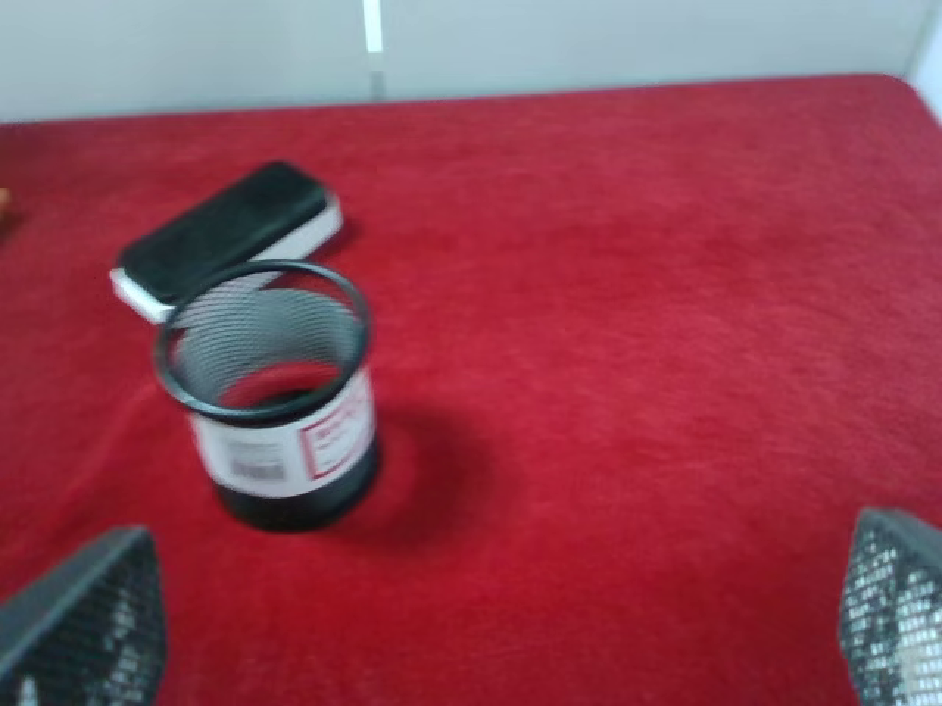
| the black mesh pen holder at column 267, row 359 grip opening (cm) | 8 |
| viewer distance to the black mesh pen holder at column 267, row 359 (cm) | 44 |
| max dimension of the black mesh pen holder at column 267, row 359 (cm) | 13 |
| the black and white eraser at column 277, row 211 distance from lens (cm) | 52 |
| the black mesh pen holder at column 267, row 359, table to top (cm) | 9 |
